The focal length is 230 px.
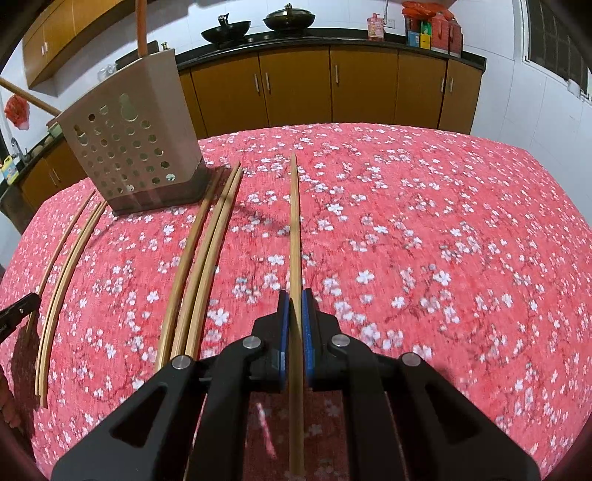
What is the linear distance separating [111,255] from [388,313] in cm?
23.8

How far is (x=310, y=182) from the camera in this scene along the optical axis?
0.673 feet

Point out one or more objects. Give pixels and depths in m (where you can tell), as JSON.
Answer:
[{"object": "wooden stick", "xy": [26, 96]}, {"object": "orange handle", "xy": [140, 26]}, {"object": "holder", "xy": [133, 147], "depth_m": 0.149}]

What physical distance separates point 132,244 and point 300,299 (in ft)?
0.540

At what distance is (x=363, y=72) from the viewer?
994 mm

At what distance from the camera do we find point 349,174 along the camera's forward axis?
0.692ft

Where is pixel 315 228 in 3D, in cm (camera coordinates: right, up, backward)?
(1.4, 0.9, -16.8)

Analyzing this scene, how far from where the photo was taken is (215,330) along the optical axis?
0.398 ft

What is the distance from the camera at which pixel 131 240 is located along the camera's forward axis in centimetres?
17.8

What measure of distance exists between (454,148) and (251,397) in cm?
36.5

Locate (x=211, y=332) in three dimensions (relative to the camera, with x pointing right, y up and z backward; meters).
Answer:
(-0.050, -0.054, -0.122)

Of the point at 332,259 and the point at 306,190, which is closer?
the point at 332,259

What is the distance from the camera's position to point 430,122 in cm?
122.5

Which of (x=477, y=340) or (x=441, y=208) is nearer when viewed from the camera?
(x=477, y=340)

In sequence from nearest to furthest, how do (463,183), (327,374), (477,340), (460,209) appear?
1. (327,374)
2. (477,340)
3. (460,209)
4. (463,183)

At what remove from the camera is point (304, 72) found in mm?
987

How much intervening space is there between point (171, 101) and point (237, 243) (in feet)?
0.439

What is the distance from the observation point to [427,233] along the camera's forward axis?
0.510ft
